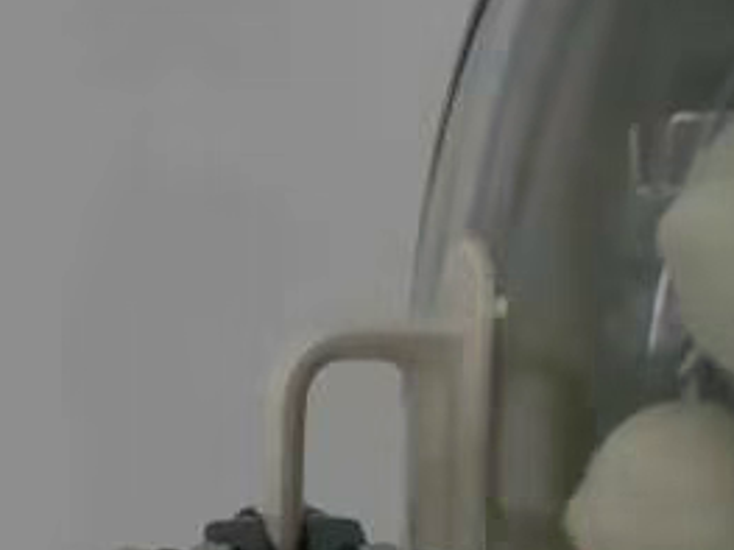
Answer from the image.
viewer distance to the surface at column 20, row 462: 46 cm
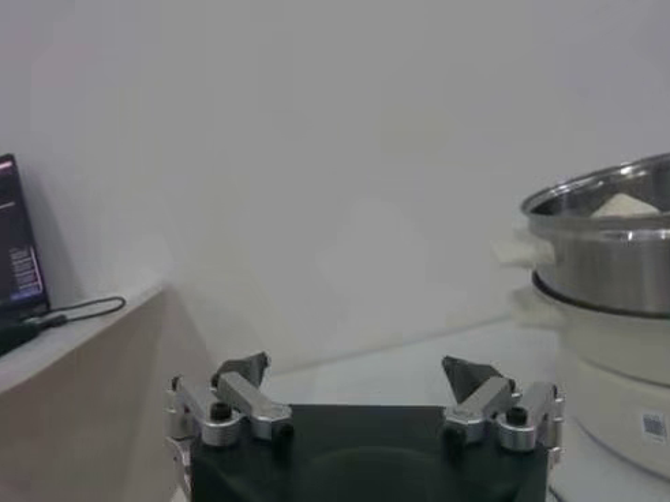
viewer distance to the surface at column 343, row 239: 70 cm
